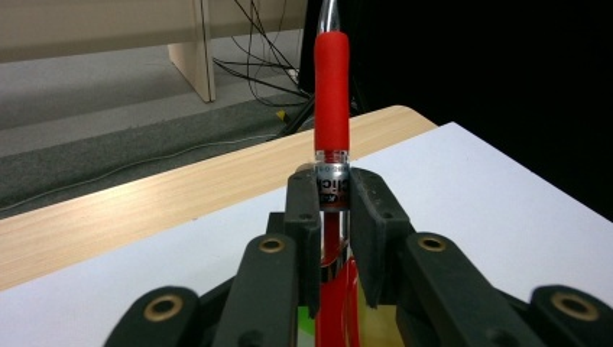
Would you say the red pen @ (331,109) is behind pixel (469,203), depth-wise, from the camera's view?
No.
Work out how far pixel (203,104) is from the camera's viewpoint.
Around 1732 millimetres.
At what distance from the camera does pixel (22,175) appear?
Around 1220 millimetres.
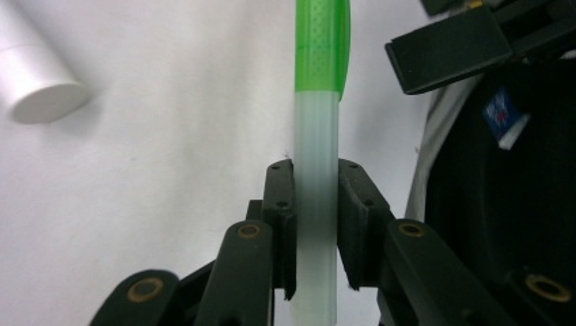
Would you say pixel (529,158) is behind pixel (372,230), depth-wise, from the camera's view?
Yes.
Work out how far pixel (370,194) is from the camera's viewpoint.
Around 79 millimetres.
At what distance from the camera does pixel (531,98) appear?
Around 319 millimetres.
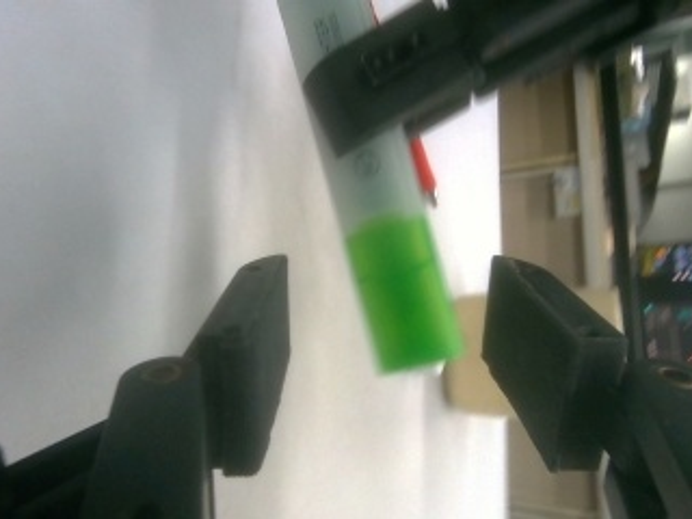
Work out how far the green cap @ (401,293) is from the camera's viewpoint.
Around 121 millimetres.
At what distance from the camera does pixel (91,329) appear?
Around 114 millimetres.
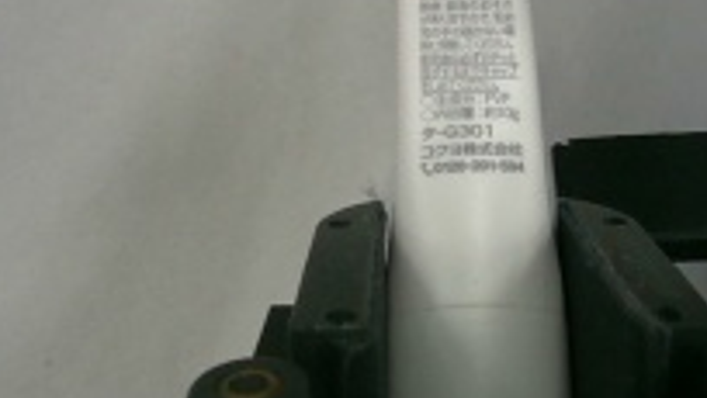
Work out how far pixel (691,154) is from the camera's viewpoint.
Around 133 millimetres.
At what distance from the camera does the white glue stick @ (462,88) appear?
Around 88 millimetres.
